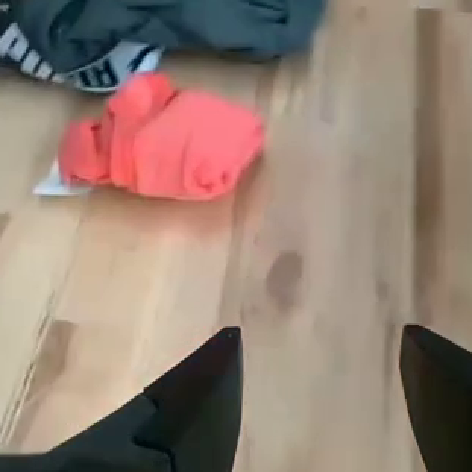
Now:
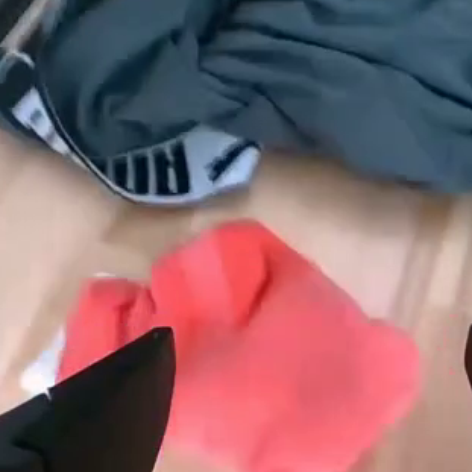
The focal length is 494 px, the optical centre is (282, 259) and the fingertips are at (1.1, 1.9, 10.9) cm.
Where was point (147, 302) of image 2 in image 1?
[110, 117]
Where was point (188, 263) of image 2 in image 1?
[129, 92]
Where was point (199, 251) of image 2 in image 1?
[134, 86]
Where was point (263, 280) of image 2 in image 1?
[172, 94]
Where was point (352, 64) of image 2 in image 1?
out of view
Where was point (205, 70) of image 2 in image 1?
[117, 0]
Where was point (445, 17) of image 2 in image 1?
out of view
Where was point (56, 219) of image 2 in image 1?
[33, 114]
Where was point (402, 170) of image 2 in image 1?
[242, 42]
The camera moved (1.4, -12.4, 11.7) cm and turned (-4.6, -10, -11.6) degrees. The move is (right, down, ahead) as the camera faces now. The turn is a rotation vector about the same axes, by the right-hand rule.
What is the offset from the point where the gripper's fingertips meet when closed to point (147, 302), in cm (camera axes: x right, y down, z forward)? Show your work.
In image 1: (110, 117)
Lens distortion: small
Corrected for the turn = (110, 117) rotated by (4.6, 10, 11.6) degrees = (233, 57)
Shift in y = 57 - 302 = -245 px
Pixels from centre = 57 - 259 = -202 px
Depth = (focal length * move down - pixels from centre * move ahead) / shift = (494 * (-12.4) - (-202) * 11.7) / (-245) = (-6125.6 - (-2363.4)) / (-245) = -3762.2 / (-245) = 15.4 cm
Right of the camera = (x - centre x) * depth / focal length = (147 - 282) * 15.4 / 494 = -4.2 cm
Down from the camera = (y - centre y) * depth / focal length = (302 - 259) * 15.4 / 494 = 1.3 cm
From the fingertips = (right, down, depth) - fingertips = (-4.2, 1.3, 15.4) - (1.1, 1.9, 10.9) = (-5.3, -0.6, 4.5) cm
Is that point where the fingertips would close? no
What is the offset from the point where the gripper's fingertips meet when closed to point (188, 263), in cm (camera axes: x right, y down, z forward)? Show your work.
In image 1: (129, 92)
Lens distortion: small
Corrected for the turn = (129, 92) rotated by (4.6, 10, 11.6) degrees = (256, 34)
Shift in y = 34 - 263 = -229 px
Pixels from centre = 34 - 259 = -225 px
Depth = (focal length * move down - pixels from centre * move ahead) / shift = (494 * (-12.4) - (-225) * 11.7) / (-229) = (-6125.6 - (-2632.5)) / (-229) = -3493.1 / (-229) = 15.3 cm
Right of the camera = (x - centre x) * depth / focal length = (188 - 282) * 15.3 / 494 = -2.9 cm
Down from the camera = (y - centre y) * depth / focal length = (263 - 259) * 15.3 / 494 = 0.1 cm
From the fingertips = (right, down, depth) - fingertips = (-2.9, 0.1, 15.3) - (1.1, 1.9, 10.9) = (-4.0, -1.8, 4.4) cm
Is that point where the fingertips would close? no
